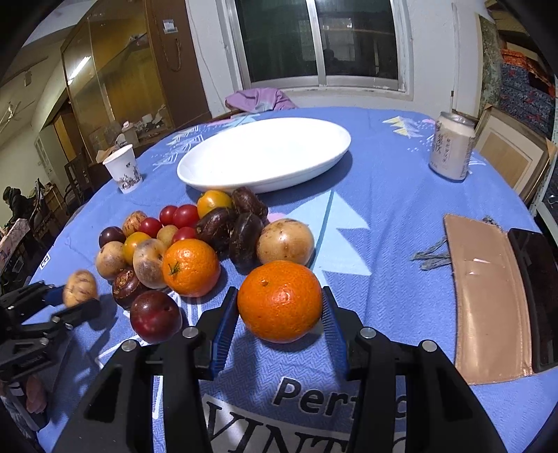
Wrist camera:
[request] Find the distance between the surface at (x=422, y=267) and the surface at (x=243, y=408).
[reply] Around 6.4 inches
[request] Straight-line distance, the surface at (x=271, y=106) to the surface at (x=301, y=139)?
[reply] Around 31.4 inches
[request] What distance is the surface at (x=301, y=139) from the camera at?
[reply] Around 13.2 inches
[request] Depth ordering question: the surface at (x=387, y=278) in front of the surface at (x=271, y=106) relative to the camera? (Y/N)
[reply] Y
